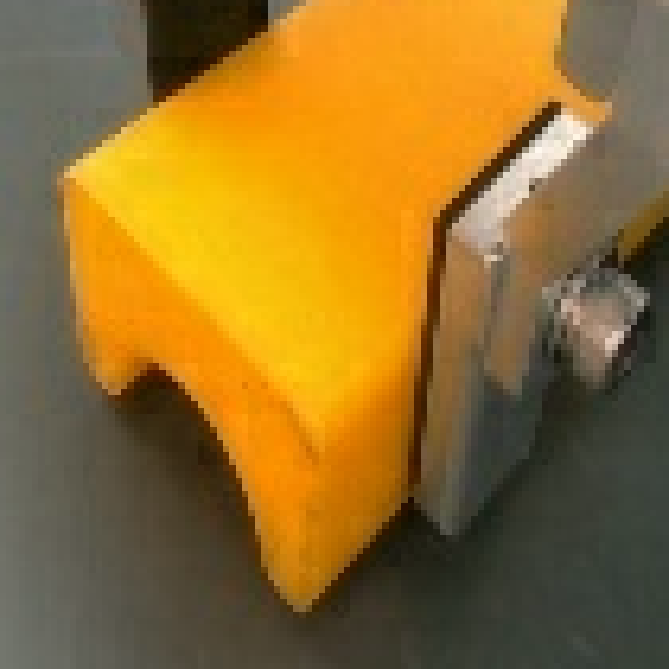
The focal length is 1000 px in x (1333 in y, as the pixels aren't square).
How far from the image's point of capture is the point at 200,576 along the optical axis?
137mm

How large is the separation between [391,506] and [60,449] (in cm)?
4.9

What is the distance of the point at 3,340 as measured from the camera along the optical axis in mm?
155

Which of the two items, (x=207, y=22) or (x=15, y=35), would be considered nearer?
(x=207, y=22)

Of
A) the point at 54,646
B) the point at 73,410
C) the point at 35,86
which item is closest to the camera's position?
the point at 54,646

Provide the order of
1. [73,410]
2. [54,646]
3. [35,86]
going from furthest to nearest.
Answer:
1. [35,86]
2. [73,410]
3. [54,646]

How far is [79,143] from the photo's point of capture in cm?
18.0

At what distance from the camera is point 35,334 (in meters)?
0.156

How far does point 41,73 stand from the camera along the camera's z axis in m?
0.189

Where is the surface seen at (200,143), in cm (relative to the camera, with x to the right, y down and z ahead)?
(-1.9, -2.0, 14.2)

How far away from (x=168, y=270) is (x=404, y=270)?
0.030 m

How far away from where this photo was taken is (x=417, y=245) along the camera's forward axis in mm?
133

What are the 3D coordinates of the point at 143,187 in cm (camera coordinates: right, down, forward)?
(-2.6, -1.5, 13.6)

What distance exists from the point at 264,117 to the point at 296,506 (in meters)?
0.045

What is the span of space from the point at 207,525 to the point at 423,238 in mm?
43

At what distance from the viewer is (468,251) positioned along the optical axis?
112 millimetres

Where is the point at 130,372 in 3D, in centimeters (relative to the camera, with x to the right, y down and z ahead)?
(-3.0, 0.4, 14.8)

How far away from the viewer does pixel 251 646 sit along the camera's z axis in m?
0.132

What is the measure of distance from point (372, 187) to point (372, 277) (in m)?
0.014

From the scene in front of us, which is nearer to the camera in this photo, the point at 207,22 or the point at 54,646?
the point at 54,646

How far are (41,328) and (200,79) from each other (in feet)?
0.126

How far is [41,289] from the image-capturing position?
0.528 feet

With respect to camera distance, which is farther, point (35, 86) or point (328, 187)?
point (35, 86)
